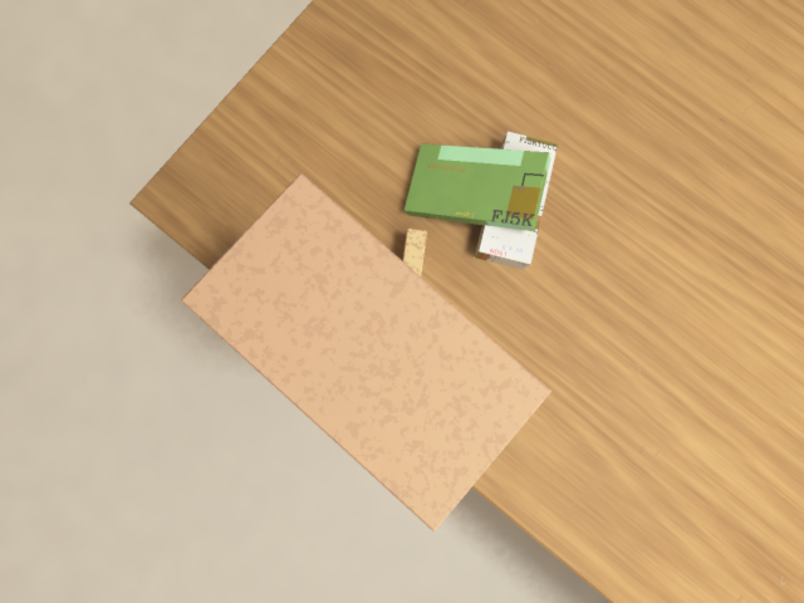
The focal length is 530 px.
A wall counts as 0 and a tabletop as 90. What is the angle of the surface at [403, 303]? ~90°
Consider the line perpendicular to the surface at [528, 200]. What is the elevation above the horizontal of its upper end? ~67°
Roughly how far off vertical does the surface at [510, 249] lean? ~90°
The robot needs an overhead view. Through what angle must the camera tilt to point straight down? ~7°
